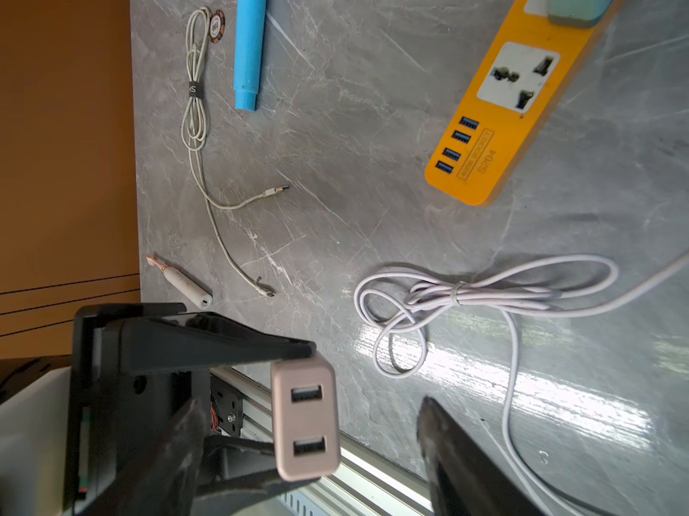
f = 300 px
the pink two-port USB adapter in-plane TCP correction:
Left by 0 inches; down by 1 inch.
